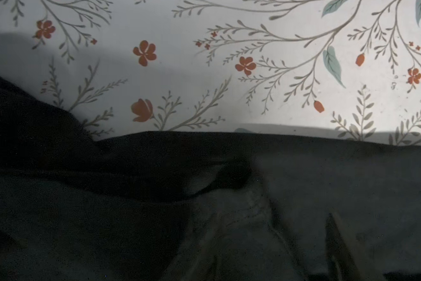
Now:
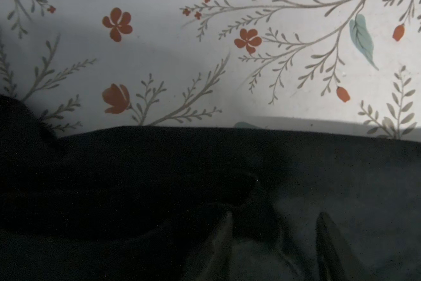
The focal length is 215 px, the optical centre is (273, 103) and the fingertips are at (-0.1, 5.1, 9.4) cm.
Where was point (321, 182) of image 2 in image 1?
[302, 173]
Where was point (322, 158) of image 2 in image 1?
[302, 155]
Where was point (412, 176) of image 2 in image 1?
[372, 169]
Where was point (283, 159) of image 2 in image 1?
[272, 155]
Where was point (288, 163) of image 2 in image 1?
[276, 159]
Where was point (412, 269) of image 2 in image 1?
[374, 243]
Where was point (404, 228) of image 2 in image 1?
[367, 210]
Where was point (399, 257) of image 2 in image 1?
[364, 234]
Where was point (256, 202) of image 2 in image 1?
[252, 189]
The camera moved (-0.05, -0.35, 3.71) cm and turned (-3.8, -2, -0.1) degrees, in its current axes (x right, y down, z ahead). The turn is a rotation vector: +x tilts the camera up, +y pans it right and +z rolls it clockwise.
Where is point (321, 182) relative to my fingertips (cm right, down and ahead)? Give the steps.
In image 1: (302, 173)
Lens distortion: small
Without the rotation = (302, 173) rotated by (3.8, 2, 0.1) degrees = (309, 158)
Disparity in y = 158 - 182 = -24 px
Pixels from centre = 158 - 103 = 55 px
Depth = (focal length * move down - pixels from centre * move ahead) / disparity = (215 * (-0.35) - 55 * 3.71) / (-24) = (-75.25 - 204.05) / (-24) = -279.3 / (-24) = 11.6 cm
Right of the camera ≈ 2.6 cm
Down from the camera ≈ 4.0 cm
Offset = (right, down, depth) - fingertips = (2.6, 4.0, 11.6) - (-0.1, 5.1, 9.4) = (2.7, -1.1, 2.2) cm
Would the fingertips close on that exact spot? no
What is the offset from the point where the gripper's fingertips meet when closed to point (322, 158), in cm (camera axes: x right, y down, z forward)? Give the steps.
In image 1: (302, 155)
Lens distortion: small
Without the rotation = (302, 155) rotated by (3.8, 2, 0.1) degrees = (309, 140)
Disparity in y = 140 - 158 = -18 px
Pixels from centre = 140 - 103 = 37 px
Depth = (focal length * move down - pixels from centre * move ahead) / disparity = (215 * (-0.35) - 37 * 3.71) / (-18) = (-75.25 - 137.27) / (-18) = -212.52 / (-18) = 11.8 cm
Right of the camera ≈ 2.7 cm
Down from the camera ≈ 2.8 cm
Offset = (right, down, depth) - fingertips = (2.7, 2.8, 11.8) - (-0.1, 5.1, 9.4) = (2.8, -2.3, 2.4) cm
Would the fingertips close on that exact spot? no
